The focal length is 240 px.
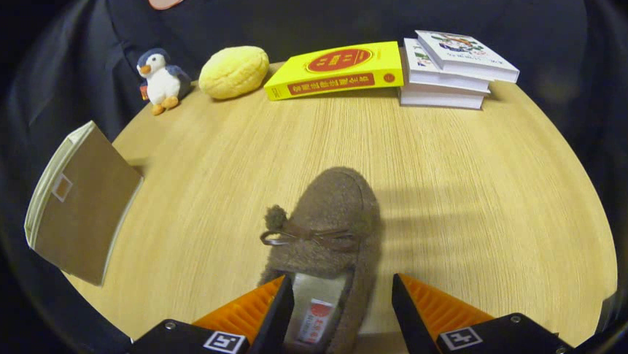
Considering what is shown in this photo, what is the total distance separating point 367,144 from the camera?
32.7 centimetres

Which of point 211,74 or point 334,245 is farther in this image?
point 211,74

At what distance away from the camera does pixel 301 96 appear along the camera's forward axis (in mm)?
444

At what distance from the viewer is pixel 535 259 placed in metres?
0.17

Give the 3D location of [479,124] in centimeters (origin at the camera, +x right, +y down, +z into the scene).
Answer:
(26.6, -10.2, 31.4)

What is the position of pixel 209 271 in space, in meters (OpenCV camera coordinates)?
(-0.132, 0.130, 0.254)

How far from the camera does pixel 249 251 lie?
26.0cm

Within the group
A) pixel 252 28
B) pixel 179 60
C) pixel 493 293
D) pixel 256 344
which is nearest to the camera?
pixel 256 344

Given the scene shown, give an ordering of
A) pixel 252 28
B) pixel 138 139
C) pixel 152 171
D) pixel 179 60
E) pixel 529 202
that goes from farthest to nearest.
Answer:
pixel 179 60, pixel 252 28, pixel 138 139, pixel 152 171, pixel 529 202

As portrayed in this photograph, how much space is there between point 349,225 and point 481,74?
1.175 feet

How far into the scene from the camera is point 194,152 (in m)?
0.41

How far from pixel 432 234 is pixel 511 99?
393mm

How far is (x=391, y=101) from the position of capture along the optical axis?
0.38m

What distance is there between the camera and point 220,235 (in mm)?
283

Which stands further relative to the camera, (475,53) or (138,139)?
(138,139)

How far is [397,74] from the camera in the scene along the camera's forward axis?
0.35 metres

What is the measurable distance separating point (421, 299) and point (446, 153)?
0.25 metres

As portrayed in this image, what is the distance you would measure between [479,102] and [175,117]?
0.68 metres

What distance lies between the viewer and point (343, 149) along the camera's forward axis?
329 millimetres

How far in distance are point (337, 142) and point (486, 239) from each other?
24.6 centimetres

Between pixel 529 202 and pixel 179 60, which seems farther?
pixel 179 60

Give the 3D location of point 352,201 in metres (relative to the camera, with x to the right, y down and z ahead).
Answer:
(0.033, 0.024, 0.203)

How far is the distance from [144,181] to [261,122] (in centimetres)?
27.5
